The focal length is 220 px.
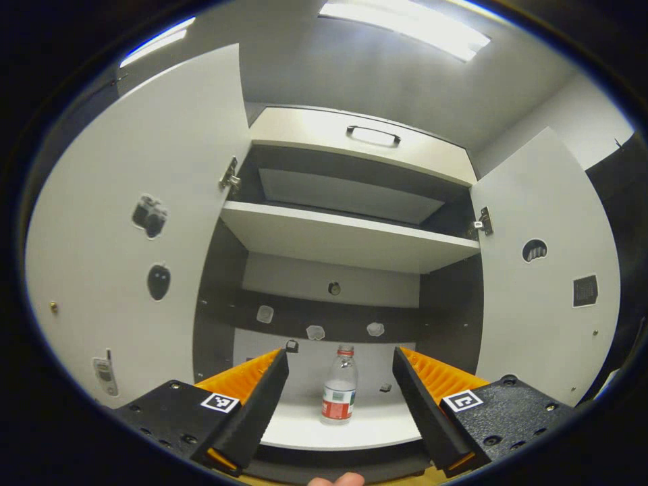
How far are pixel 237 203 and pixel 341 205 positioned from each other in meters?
0.312

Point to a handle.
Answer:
[374,135]

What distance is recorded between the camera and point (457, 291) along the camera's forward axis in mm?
395

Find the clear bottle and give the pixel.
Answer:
(339, 393)

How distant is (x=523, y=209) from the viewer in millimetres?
227

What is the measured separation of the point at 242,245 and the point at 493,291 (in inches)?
21.15

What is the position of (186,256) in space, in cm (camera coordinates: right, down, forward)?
(-16.7, 1.7, 22.3)

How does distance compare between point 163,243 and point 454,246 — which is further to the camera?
point 454,246

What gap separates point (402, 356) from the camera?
0.121m

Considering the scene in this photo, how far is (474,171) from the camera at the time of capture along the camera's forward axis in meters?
0.381

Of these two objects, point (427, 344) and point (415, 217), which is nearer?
point (427, 344)

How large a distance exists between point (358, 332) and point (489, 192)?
1.602ft

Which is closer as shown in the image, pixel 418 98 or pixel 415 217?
pixel 415 217

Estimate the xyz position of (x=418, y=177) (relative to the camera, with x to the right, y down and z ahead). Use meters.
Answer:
(0.192, -0.157, 0.398)

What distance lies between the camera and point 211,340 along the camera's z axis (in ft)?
1.075

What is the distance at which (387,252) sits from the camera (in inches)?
16.77

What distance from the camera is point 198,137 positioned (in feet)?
0.620

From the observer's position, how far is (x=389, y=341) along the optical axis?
514 millimetres

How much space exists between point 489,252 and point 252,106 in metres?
1.780
